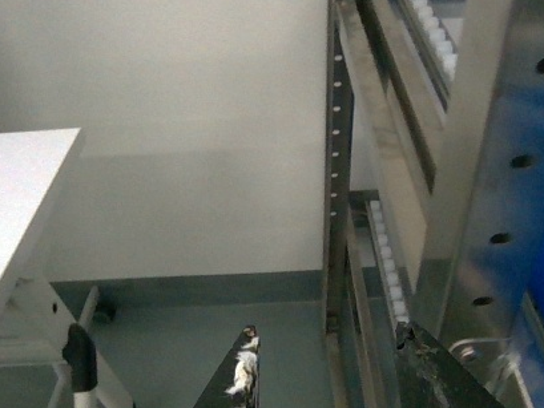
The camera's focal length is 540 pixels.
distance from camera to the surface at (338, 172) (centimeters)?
97.7 centimeters, roughly.
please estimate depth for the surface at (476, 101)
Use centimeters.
The camera is 25.7 centimeters from the surface at (476, 101).
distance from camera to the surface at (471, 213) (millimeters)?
It's about 282 millimeters away.
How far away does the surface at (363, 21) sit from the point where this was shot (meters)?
Depth: 0.806 meters.
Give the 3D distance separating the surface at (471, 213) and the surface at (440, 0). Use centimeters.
Close to 76.5 centimeters.
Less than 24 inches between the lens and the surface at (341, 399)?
no
